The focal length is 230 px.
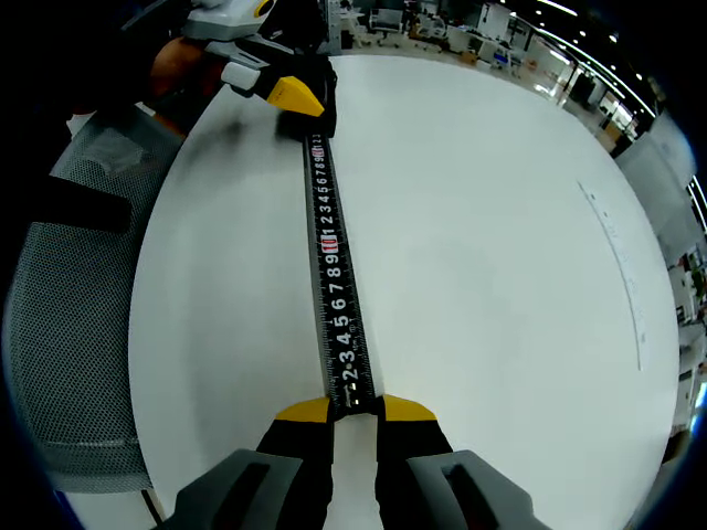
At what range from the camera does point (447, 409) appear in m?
0.12

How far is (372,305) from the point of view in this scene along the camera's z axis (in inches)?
5.73

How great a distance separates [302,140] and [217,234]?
12.1 centimetres

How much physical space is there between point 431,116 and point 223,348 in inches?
12.04

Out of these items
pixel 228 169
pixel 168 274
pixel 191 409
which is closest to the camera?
pixel 191 409

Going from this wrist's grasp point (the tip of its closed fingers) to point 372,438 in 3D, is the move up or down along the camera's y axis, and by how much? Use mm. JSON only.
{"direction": "down", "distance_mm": 34}

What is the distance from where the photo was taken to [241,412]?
0.397ft

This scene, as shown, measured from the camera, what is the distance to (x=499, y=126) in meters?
0.22

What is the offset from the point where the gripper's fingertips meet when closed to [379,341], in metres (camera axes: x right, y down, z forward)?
(0.010, -0.025, 0.013)

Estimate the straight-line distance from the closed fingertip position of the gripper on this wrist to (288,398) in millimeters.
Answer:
47

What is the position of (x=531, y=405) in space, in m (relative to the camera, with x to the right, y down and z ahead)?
(0.131, 0.094, 0.120)

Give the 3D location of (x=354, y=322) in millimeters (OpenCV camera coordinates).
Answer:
(-2, 23, 123)

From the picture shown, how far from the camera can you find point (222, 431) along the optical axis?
115 mm

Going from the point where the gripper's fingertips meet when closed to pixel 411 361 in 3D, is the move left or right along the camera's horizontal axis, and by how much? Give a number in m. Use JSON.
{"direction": "right", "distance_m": 0.029}

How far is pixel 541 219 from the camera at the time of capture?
17.2 cm

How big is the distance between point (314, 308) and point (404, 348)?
61mm

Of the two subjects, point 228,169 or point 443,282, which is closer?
point 443,282

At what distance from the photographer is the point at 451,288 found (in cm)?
14.9

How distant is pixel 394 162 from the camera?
18.6cm

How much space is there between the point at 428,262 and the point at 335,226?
0.07 m

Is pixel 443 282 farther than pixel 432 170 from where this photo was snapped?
No

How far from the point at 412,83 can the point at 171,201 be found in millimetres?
350

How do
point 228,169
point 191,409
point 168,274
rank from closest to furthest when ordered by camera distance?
point 191,409 → point 168,274 → point 228,169

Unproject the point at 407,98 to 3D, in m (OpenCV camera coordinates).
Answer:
(0.064, -0.230, 0.227)

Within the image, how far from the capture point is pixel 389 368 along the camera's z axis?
133mm

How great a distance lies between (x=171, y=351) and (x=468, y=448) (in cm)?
22.4

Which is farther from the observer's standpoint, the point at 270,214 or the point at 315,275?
the point at 270,214
